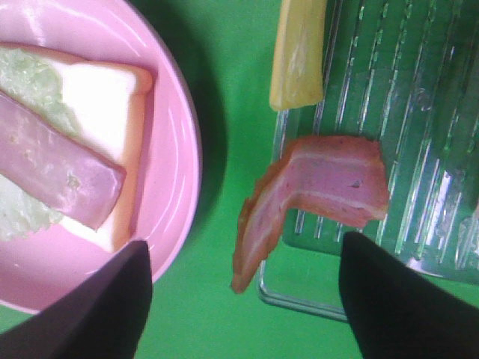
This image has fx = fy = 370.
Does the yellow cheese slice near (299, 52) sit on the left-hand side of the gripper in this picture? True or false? false
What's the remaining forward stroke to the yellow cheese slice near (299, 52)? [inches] about 2.2 inches
